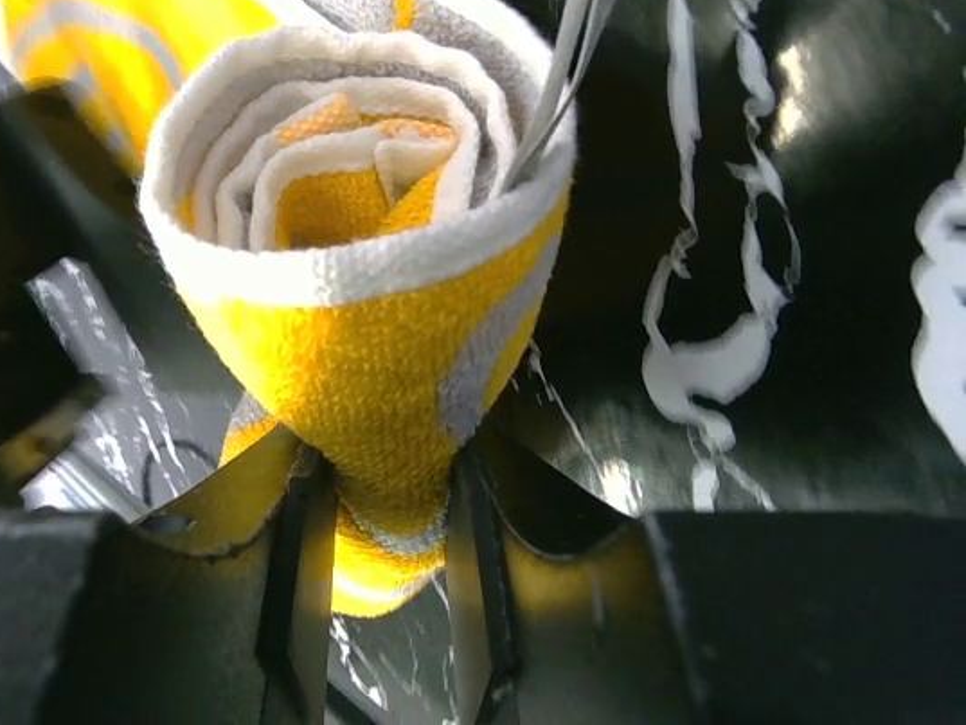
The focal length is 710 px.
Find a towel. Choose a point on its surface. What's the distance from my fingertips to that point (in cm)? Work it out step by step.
Where the fingertips would meet: pixel (389, 392), depth ≈ 14.9 cm
Towel: pixel (315, 96), depth ≈ 11.2 cm
Forward = object depth − fingertip depth = 11.2 − 14.9 = -3.7 cm
Right of the fingertips ≈ -1.1 cm
Down from the fingertips ≈ -5.2 cm
Straight-line distance = √(forward² + right² + down²) = √((-3.7)² + (-1.1)² + (-5.2)²) = 6.5 cm
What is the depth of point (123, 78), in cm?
20.3
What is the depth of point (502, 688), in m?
0.068
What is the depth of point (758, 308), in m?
0.101
